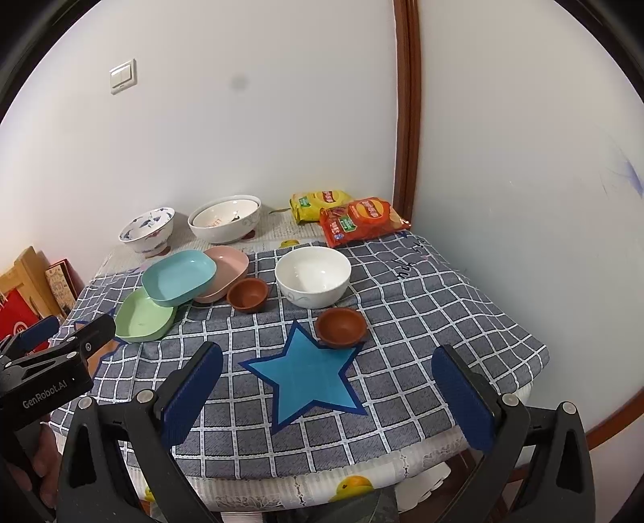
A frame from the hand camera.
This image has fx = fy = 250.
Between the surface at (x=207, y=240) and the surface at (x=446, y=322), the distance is 0.535 m.
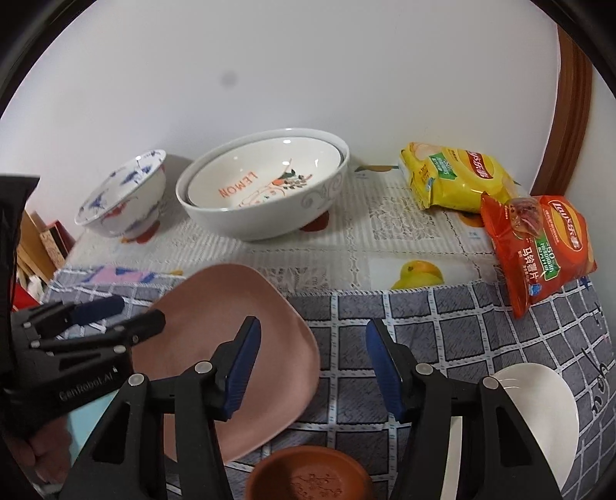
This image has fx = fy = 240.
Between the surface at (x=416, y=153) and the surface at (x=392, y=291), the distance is 0.189 m.
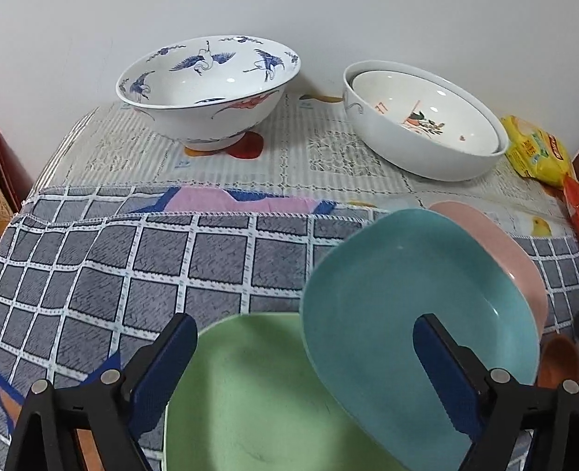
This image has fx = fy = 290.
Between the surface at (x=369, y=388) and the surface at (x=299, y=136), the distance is 0.255 m.
